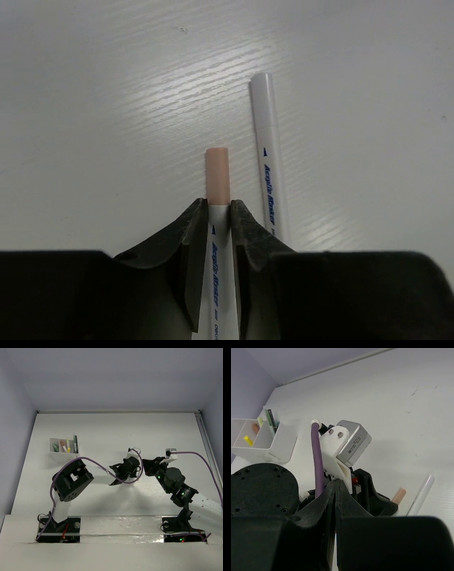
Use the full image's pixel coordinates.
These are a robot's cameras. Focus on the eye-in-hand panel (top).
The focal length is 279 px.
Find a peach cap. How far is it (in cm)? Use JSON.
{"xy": [218, 175], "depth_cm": 14.7}
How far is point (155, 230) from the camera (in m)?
0.14
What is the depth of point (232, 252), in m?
0.15
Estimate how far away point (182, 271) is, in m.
0.08
